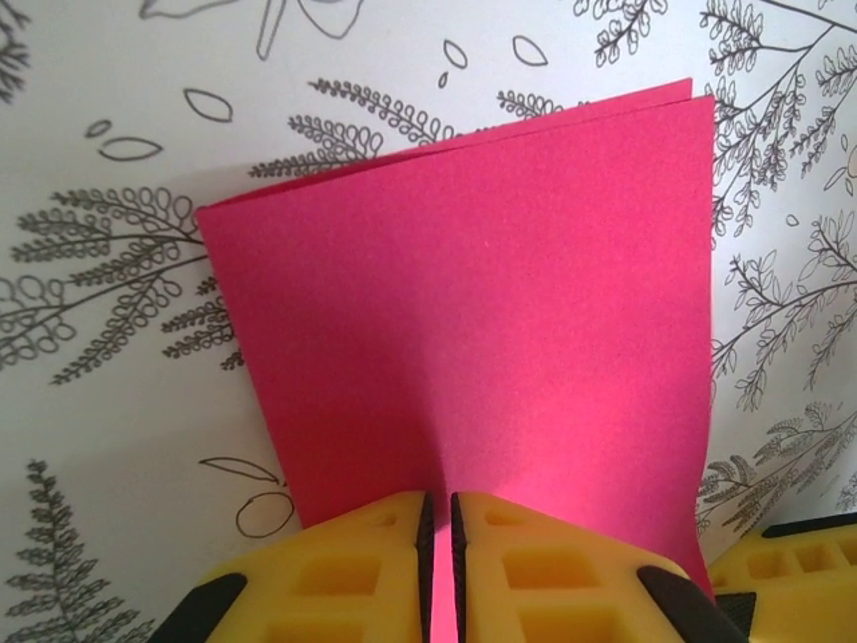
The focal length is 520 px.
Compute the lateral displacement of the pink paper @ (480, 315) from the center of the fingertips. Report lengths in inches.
right 0.2
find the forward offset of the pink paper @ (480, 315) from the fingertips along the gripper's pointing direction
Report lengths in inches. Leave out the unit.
0.4
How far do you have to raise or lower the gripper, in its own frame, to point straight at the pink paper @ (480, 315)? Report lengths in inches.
up 1.4
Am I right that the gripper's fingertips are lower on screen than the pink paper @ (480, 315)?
yes
